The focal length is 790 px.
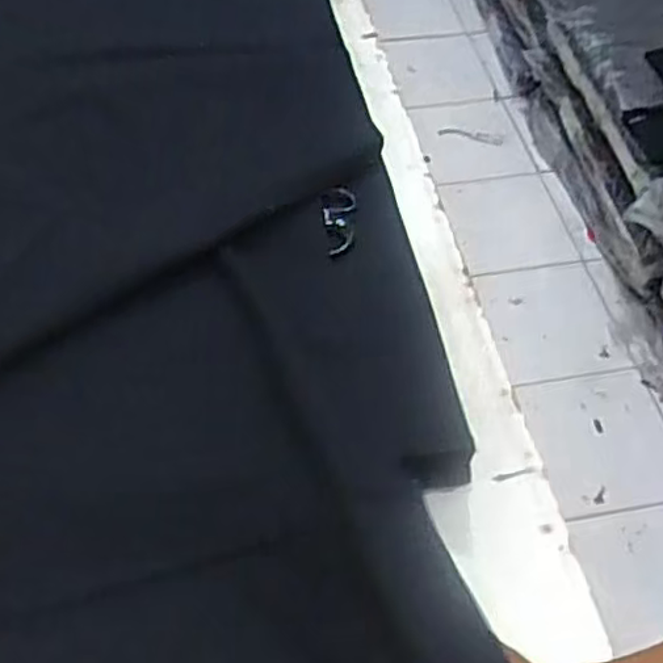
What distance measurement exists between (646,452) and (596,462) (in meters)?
0.102

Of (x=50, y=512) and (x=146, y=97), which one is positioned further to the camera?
(x=146, y=97)

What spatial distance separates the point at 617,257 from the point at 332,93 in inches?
37.35

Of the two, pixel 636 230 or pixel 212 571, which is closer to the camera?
pixel 212 571

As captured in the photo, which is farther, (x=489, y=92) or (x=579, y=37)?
(x=489, y=92)

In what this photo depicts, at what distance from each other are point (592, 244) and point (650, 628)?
832 millimetres

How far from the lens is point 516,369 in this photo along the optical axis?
170.6 cm

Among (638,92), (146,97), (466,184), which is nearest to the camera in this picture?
(146,97)

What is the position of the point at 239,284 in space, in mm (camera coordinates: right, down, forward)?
(-76, -39, 651)

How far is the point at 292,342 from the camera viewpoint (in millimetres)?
640

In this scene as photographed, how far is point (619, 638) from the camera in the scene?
1416 millimetres

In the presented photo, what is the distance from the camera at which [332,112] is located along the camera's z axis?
1040 mm

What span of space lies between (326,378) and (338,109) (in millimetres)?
528

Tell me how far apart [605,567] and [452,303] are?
95.0 centimetres

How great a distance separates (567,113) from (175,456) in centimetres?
162.5

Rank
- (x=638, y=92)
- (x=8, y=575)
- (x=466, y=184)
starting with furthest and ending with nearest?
(x=466, y=184) → (x=638, y=92) → (x=8, y=575)

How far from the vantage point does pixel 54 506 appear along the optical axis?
562mm

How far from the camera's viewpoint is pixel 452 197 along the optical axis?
1941 millimetres

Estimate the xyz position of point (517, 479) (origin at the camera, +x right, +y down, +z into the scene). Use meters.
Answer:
(0.152, 0.121, 0.654)

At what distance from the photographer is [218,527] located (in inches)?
22.44

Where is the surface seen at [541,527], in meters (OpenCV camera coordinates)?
(0.166, 0.155, 0.636)

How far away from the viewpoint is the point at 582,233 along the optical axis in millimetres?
1851

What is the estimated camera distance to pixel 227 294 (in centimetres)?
64.2
